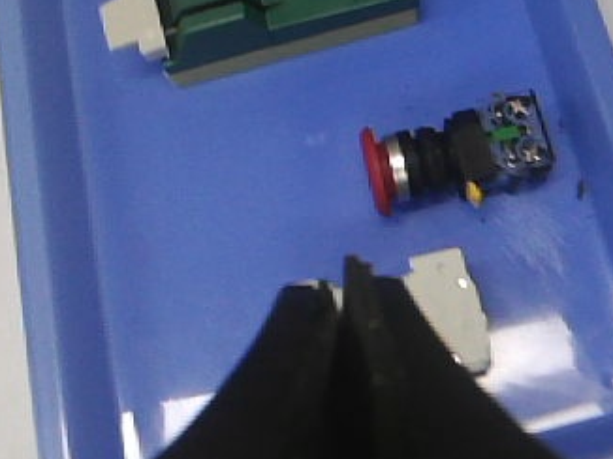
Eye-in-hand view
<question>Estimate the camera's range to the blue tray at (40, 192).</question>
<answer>approx. 15.8 in</answer>
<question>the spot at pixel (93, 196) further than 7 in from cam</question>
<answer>yes</answer>
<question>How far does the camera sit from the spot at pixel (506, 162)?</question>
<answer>approx. 14.4 in</answer>
